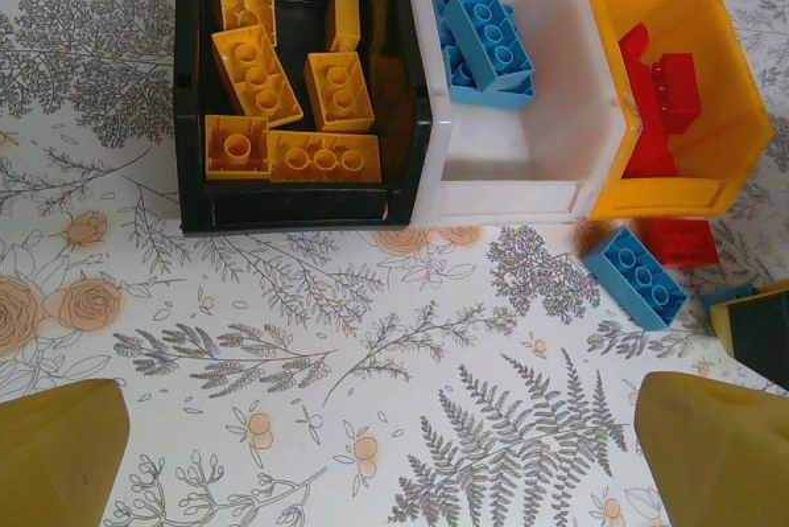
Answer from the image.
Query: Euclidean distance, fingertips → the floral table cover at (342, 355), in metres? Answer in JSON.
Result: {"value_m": 0.196}
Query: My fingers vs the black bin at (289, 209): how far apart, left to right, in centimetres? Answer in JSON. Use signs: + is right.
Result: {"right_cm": -4.4}
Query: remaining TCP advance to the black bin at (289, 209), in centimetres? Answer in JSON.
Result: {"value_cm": 16.7}
